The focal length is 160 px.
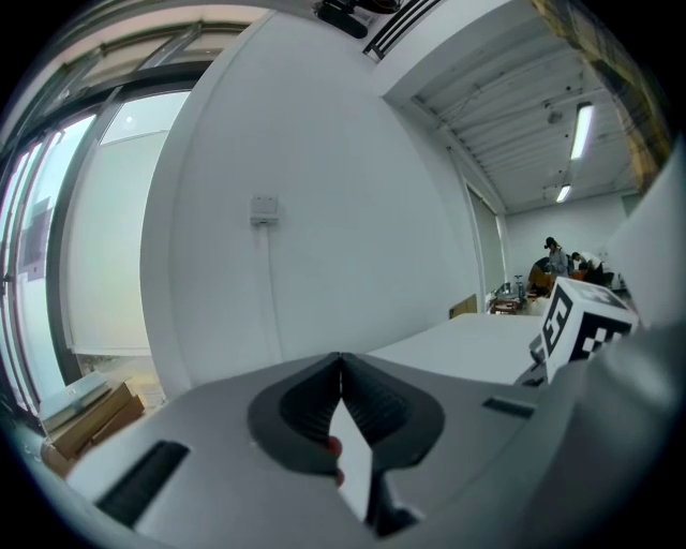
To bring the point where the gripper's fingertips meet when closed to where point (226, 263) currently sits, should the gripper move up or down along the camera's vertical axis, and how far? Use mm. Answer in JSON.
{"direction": "up", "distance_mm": 82}

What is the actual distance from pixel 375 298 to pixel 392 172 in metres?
0.739

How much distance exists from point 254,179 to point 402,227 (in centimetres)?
71.5

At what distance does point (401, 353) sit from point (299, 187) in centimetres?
68.9

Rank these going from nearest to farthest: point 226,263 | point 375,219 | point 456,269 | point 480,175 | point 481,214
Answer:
point 226,263
point 375,219
point 456,269
point 480,175
point 481,214

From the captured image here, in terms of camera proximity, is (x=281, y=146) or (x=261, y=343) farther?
(x=281, y=146)

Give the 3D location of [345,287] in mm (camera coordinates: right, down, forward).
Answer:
(10, 56, 607)

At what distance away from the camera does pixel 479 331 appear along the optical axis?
0.495 m

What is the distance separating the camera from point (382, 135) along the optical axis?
84.6 centimetres

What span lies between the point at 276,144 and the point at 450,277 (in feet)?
4.297

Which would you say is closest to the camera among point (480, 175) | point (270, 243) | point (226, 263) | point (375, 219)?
point (226, 263)

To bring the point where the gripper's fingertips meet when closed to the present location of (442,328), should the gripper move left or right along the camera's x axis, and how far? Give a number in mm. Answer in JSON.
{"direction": "right", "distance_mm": 427}

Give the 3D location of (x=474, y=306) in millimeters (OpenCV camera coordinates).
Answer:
(1286, 325, 1312)

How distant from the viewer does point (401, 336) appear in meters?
0.740

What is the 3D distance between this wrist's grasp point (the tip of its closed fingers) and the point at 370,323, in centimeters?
57.0

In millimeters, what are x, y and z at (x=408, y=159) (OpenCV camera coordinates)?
(467, -808, 960)

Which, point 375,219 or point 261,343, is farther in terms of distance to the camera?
point 375,219

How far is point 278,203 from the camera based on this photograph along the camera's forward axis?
1.668 ft

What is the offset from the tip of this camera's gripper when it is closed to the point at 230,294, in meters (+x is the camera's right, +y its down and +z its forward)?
(-0.334, 0.009, 0.305)

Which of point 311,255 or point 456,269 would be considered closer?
point 311,255

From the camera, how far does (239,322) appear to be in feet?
1.369

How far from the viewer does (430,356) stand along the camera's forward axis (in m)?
0.427

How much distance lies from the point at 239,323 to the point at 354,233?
1.718 feet

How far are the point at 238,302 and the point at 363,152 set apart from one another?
895mm

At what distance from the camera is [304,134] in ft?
1.884

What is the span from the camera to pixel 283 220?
0.514m

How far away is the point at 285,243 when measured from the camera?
511 mm
